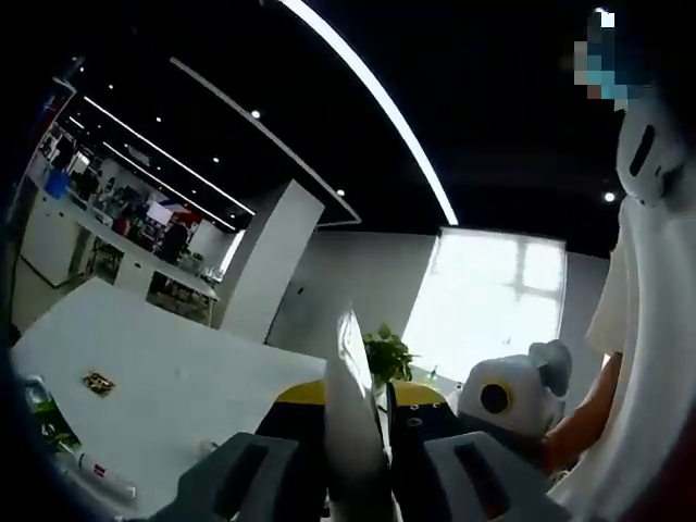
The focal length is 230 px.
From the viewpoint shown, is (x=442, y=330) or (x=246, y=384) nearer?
(x=246, y=384)

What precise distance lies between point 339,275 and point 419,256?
50.42 inches

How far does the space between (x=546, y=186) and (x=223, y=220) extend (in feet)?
20.809

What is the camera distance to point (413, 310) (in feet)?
8.898

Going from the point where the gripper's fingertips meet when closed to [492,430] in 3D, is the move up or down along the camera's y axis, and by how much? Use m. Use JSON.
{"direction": "down", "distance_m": 0.060}

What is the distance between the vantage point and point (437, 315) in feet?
8.298

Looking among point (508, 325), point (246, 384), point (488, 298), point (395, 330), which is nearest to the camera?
point (246, 384)

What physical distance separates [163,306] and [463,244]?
481.7cm

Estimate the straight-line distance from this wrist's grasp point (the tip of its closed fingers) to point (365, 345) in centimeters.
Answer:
108.4

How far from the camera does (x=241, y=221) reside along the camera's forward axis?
5.135 meters

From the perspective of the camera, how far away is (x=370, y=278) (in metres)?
3.266

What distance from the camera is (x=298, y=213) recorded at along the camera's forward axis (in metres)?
3.152

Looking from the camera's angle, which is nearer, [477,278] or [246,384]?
[246,384]

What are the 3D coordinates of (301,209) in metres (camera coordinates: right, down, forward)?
(-0.817, -0.935, 3.173)

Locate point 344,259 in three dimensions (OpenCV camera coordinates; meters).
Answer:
(-0.226, -0.235, 3.720)

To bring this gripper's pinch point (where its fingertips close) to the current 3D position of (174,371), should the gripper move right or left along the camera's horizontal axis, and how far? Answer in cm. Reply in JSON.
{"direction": "left", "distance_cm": 47.7}

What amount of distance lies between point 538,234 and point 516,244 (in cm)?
38.0

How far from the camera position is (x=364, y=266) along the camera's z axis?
3.431m

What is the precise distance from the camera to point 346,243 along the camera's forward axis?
153.12 inches

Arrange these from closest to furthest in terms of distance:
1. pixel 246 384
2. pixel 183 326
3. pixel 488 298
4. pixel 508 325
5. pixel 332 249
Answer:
pixel 246 384
pixel 183 326
pixel 508 325
pixel 488 298
pixel 332 249

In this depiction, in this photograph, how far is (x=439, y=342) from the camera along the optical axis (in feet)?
7.793

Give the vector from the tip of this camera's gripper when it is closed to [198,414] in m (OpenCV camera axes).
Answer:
(-0.330, 0.243, 0.198)

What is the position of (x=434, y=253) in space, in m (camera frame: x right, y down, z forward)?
(1.006, -0.263, 2.908)

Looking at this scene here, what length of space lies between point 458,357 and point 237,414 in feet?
7.565

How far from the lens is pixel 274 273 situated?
3.016 m

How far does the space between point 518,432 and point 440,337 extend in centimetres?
251.4
